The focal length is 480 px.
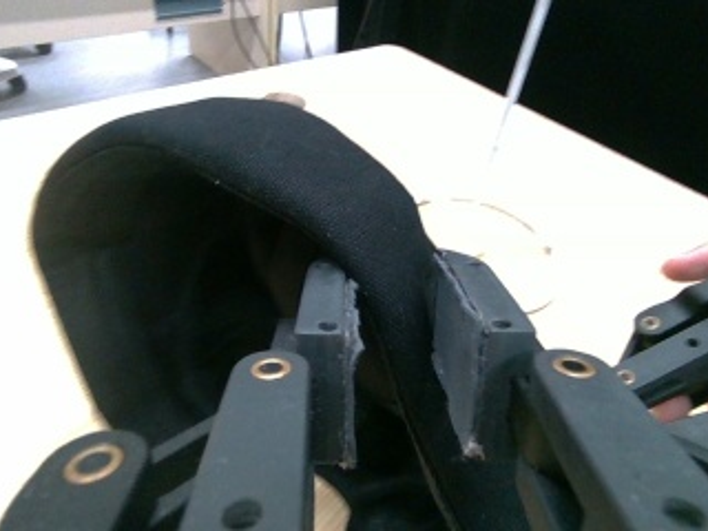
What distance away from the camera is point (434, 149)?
0.480m

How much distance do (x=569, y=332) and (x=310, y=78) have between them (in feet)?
1.364

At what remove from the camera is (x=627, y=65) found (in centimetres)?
88.2

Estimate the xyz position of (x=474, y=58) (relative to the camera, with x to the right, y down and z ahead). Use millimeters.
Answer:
(307, -528, 1226)

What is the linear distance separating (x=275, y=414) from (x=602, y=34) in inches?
41.41

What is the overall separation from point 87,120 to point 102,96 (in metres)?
1.416

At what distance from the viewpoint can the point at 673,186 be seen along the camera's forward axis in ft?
1.591

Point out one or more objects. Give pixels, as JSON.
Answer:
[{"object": "curved brim", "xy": [319, 175]}]

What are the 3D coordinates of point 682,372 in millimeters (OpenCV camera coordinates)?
(106, 35, 156)

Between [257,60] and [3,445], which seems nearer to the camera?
[3,445]

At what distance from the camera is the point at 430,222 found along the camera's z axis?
39.0cm

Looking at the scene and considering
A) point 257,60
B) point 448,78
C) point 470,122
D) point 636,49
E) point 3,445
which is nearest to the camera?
point 3,445

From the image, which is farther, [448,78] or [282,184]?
[448,78]

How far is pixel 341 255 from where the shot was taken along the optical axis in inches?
3.68

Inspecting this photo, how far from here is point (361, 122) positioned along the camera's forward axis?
19.84 inches

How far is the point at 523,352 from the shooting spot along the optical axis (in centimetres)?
7.5

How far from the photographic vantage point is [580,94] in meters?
0.961

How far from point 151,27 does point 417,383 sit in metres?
1.572
